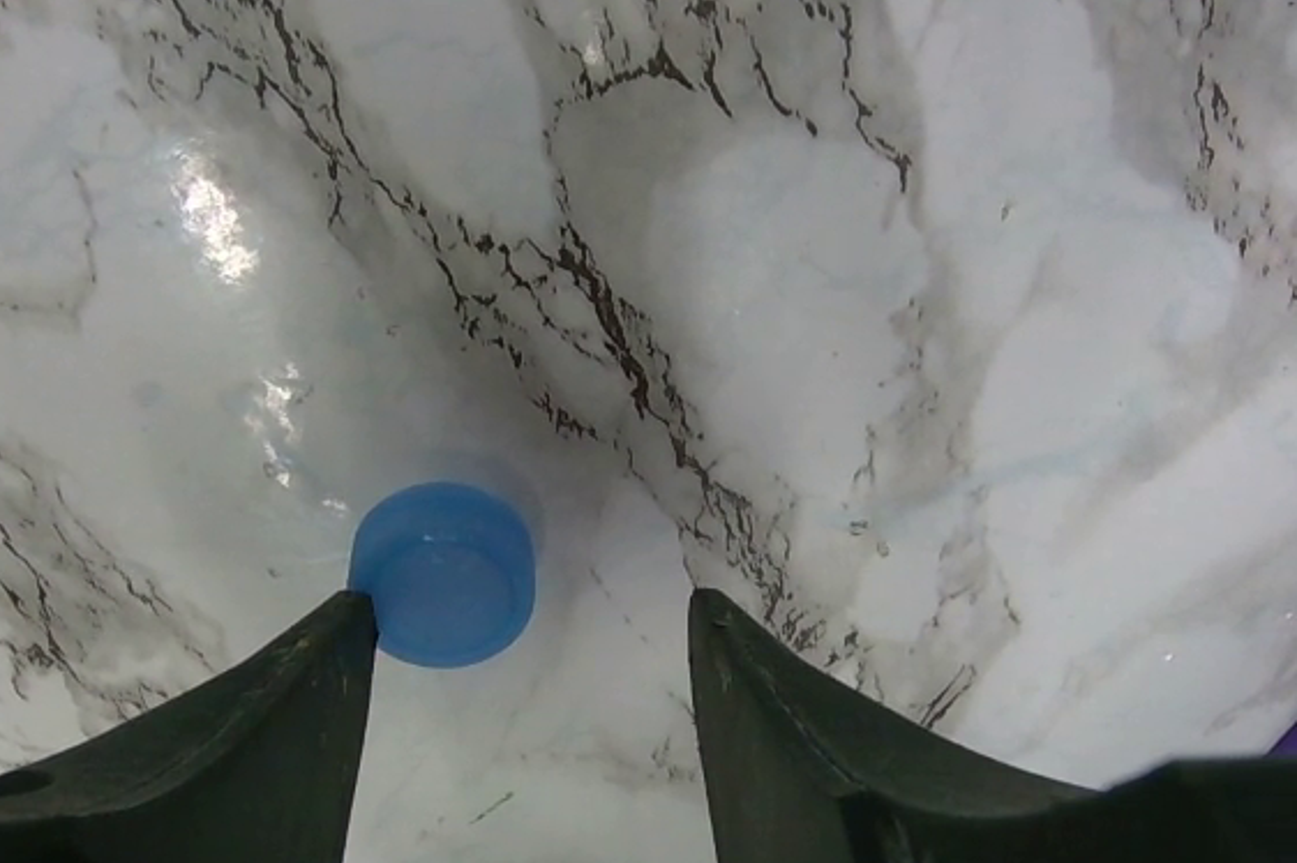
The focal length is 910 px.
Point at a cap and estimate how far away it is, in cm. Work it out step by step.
Pixel: (444, 573)
Endpoints: (349, 575), (534, 575)
Apparent size = 534 - 349 = 185 px
True size: about 3.1 cm
Depth = focal length * true size / apparent size = 910 * 3.1 / 185 = 15.2 cm
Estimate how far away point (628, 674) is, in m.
0.18
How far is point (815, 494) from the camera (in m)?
0.16
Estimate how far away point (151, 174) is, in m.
0.13
